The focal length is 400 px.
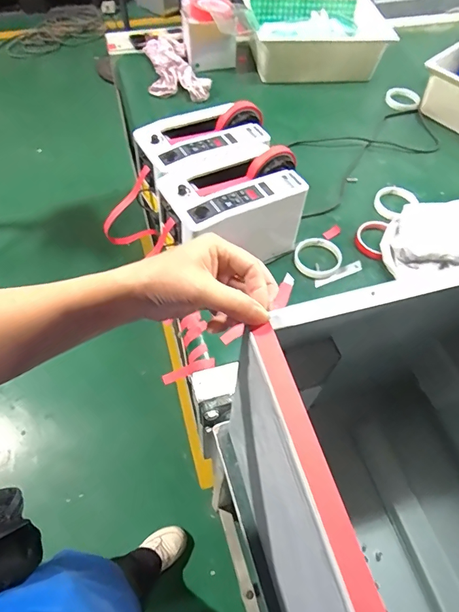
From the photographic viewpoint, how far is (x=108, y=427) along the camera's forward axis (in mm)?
1331

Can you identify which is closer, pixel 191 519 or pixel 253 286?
pixel 253 286

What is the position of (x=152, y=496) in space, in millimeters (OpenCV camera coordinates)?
(-232, 575, 1210)

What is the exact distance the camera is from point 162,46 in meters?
1.095

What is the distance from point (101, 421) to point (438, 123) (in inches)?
51.96

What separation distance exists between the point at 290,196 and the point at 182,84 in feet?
2.046

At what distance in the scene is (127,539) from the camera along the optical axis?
114.1 cm

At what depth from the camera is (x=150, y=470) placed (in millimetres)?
1255

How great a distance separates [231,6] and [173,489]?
135.6 cm

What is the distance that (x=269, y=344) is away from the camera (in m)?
0.289

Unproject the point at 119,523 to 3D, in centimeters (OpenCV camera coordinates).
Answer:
(-32.2, 63.5, 117.1)

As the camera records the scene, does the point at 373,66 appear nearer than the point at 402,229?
No

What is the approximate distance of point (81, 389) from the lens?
1.376m

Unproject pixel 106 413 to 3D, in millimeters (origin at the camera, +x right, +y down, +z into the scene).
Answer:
(-412, 362, 1349)

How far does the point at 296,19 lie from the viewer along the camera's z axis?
117.4 centimetres

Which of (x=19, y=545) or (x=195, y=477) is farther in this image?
(x=195, y=477)

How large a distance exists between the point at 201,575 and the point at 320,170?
108.3cm

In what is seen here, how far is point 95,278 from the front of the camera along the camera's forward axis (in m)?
0.292

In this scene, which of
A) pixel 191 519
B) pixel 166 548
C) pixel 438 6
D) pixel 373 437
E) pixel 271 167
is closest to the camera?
pixel 373 437

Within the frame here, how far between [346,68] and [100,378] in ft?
3.993

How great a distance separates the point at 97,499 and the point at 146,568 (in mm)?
268

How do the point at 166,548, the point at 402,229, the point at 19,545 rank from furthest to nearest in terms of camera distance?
the point at 166,548 > the point at 402,229 > the point at 19,545

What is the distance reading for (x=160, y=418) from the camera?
1337mm
